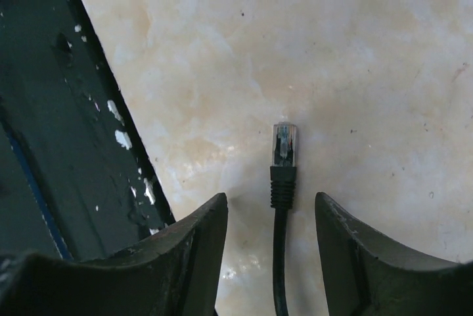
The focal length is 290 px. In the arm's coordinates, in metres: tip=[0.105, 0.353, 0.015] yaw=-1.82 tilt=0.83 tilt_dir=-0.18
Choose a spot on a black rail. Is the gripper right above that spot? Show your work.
Black rail: pixel (46, 131)
Spot straight below the gripper: (271, 199)
Offset right in the picture ≈ -0.127 m
Offset up in the picture ≈ 0.035 m
Picture right, in the arm's axes = (cos(yaw), sin(yaw)) = (cos(-1.82), sin(-1.82)) = (-0.247, -0.969)
Picture up, in the arm's axes = (-sin(yaw), cos(yaw)) = (0.969, -0.247)
Move = offset right × picture right + offset up × picture up = -0.127 × (-0.247, -0.969) + 0.035 × (0.969, -0.247) = (0.065, 0.114) m
Goal = tip + move = (0.105, 0.353) + (0.065, 0.114) = (0.170, 0.467) m
Distance to move = √(0.065² + 0.114²) = 0.131 m
Lined up (within 0.02 m)? 0.131 ≥ 0.02, so no
